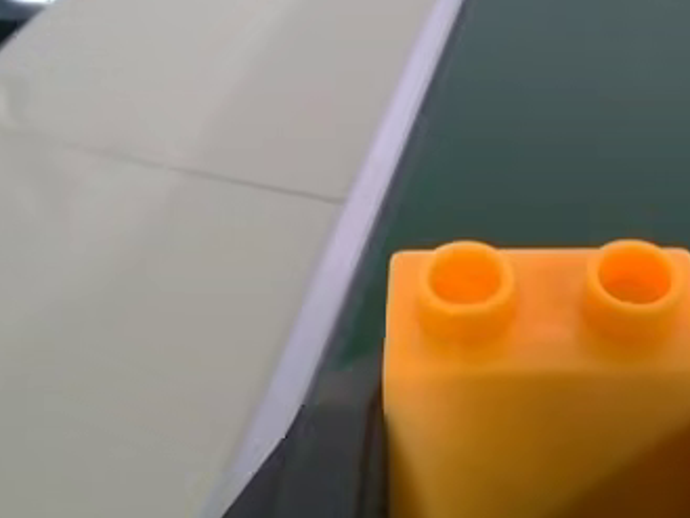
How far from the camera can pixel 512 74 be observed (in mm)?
145

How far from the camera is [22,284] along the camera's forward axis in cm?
22.5

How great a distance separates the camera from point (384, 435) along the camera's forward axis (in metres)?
0.079

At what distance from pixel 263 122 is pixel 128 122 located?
4.1 cm

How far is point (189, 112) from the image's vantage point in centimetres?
27.3

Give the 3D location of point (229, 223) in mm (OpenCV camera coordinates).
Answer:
(-31, -10, 237)

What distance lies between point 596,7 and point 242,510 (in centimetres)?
12.6

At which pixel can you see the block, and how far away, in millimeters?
[550, 430], 75 millimeters

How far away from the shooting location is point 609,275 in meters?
0.078

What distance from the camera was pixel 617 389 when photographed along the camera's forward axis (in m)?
0.074

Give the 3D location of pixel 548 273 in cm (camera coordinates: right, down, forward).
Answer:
(2.0, 0.1, 8.2)

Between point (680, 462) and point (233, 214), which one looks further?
point (233, 214)

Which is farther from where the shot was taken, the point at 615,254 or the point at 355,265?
the point at 355,265

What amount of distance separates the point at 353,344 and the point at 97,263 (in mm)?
148

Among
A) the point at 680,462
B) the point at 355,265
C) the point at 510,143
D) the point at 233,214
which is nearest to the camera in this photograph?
the point at 680,462

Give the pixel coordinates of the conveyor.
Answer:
(682, 55)

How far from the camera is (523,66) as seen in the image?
146mm

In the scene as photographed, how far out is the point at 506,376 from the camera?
7.5 centimetres
